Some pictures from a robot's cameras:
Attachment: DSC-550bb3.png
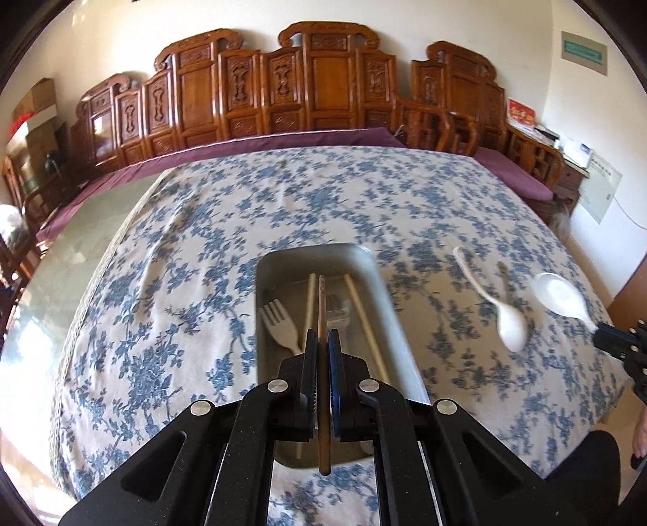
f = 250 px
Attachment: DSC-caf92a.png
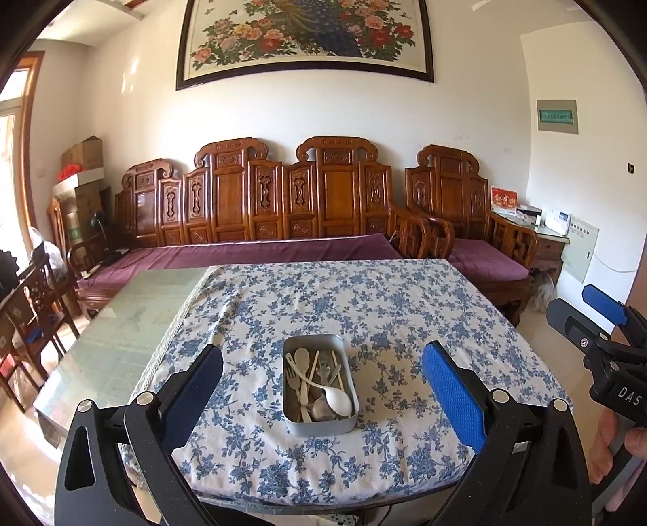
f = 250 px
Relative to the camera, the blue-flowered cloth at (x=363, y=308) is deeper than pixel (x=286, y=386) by 25.7 cm.
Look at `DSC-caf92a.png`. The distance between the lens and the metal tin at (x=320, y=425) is 33.5 cm.
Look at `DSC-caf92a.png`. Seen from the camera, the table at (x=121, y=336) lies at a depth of 54.0 cm.
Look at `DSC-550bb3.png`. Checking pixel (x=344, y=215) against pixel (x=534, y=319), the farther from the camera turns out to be pixel (x=344, y=215).
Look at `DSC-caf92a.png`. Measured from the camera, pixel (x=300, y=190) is 150.8 cm away.
